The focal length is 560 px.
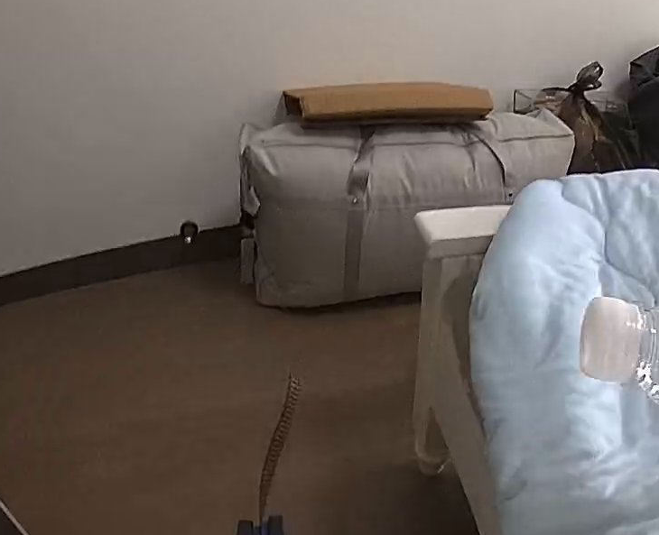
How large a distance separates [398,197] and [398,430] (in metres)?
0.437

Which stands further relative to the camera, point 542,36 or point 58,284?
point 58,284

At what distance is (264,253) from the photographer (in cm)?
118.8

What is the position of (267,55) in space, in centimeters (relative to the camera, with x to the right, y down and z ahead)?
(-12.7, -49.5, 121.2)

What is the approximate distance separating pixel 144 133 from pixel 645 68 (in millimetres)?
1268

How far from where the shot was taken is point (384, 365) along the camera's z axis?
1113mm

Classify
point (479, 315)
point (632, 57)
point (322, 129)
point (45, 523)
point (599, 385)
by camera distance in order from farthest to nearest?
point (632, 57), point (322, 129), point (45, 523), point (479, 315), point (599, 385)

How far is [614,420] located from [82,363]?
1.119 metres

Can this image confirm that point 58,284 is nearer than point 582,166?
No

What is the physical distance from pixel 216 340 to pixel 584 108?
1.085 meters

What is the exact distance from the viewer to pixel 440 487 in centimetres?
86.7

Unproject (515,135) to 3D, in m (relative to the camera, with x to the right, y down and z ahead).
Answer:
(0.387, -0.290, 1.100)

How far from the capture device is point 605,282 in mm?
497

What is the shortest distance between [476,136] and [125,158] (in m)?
0.799

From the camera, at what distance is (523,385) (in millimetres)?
421

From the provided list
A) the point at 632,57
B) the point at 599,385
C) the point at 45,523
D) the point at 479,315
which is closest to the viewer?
the point at 599,385

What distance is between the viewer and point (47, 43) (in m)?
1.069

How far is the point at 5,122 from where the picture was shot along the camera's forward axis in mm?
1136

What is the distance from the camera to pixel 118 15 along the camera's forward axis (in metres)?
1.081

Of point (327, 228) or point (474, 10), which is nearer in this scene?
point (327, 228)

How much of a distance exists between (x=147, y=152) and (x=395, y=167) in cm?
60.5

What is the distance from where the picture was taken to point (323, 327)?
1.219 m

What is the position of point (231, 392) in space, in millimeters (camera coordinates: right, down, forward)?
(-194, 247, 1068)
